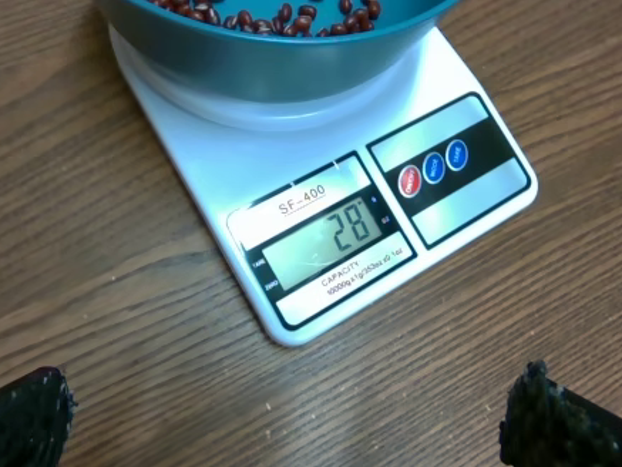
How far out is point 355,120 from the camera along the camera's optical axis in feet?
0.702

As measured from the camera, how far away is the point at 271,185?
20.0cm

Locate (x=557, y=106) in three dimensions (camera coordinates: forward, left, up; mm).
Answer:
(263, -139, 72)

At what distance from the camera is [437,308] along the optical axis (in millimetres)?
217

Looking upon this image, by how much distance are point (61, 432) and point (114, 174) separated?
0.145m

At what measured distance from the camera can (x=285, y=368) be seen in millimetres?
199

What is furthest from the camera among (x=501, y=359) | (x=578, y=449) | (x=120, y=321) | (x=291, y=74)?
(x=501, y=359)

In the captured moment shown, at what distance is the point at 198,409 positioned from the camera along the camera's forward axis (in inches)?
7.45

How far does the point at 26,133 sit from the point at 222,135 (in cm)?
9.6

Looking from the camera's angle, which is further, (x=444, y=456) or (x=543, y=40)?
(x=543, y=40)

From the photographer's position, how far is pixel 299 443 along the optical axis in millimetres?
191

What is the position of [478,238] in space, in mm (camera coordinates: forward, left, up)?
(231, -83, -2)

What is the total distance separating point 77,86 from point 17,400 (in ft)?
0.623

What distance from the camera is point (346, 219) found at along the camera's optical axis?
0.668 ft

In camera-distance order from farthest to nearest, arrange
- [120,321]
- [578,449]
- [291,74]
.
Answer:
[120,321] → [291,74] → [578,449]

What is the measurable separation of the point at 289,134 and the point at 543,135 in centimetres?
14.5

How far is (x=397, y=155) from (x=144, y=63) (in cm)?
11.8

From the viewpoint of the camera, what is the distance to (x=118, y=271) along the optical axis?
201 millimetres

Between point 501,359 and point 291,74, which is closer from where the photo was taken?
point 291,74

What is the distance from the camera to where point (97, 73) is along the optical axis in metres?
0.227

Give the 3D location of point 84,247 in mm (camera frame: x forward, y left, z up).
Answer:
(201, 100, -6)

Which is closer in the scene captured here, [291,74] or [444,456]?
[291,74]

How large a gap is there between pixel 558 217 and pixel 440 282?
0.252ft
